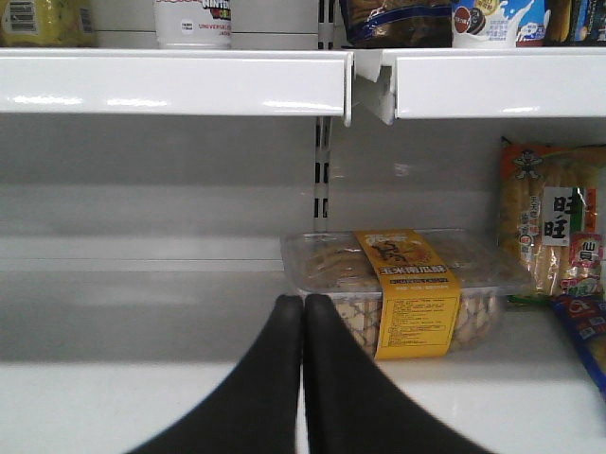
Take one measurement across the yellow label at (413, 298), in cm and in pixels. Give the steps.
Actual size ≈ 14.5 cm
Opposite edges: (402, 230), (423, 356)
Size in the image = √((423 − 402)² + (356 − 230)²) = 128 px
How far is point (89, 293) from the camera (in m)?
0.602
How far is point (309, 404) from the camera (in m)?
0.094
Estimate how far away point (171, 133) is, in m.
0.600
